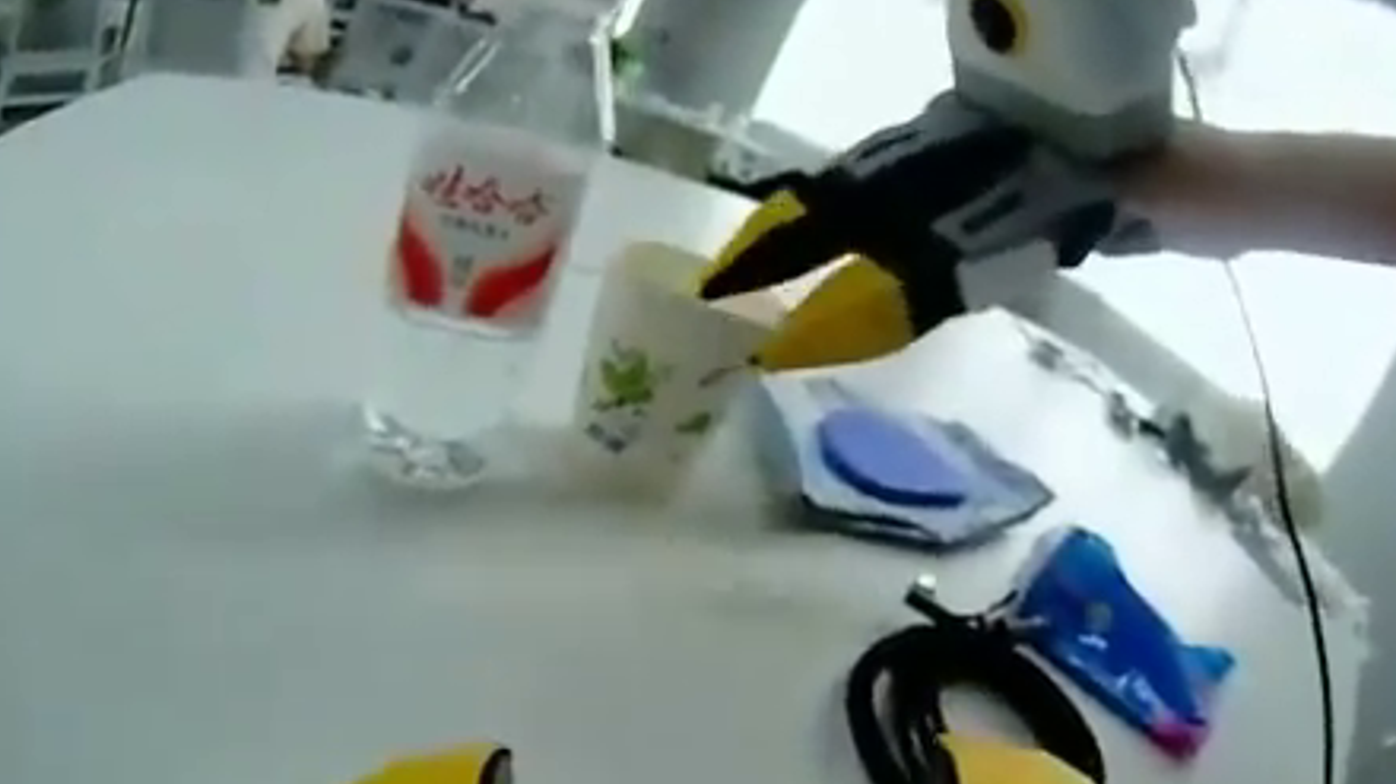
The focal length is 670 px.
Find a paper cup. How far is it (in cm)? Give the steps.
Pixel: (671, 350)
Edges: (589, 337), (727, 409)
Apparent span = √((727 − 589)² + (409 − 337)²) = 156 px
True span ≈ 5.7 cm
Distance from the camera = focal length × true span ÷ apparent span = 670 × 5.7 ÷ 156 = 24.5 cm
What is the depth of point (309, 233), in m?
0.341
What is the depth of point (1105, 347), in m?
2.219
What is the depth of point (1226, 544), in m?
0.665
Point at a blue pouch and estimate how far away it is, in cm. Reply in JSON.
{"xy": [1080, 611], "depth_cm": 30.0}
